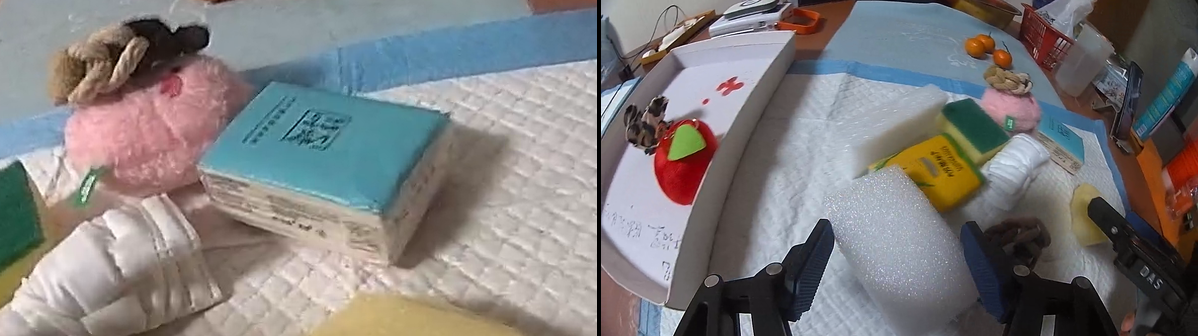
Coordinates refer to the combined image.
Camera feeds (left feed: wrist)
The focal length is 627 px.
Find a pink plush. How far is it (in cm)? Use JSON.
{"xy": [155, 128], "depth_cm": 20.7}
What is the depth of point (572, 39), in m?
0.260
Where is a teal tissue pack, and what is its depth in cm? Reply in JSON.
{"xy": [322, 168], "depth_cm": 19.0}
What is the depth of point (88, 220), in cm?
20.6
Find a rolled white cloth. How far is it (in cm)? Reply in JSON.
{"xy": [109, 290], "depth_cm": 17.2}
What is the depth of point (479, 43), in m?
0.265
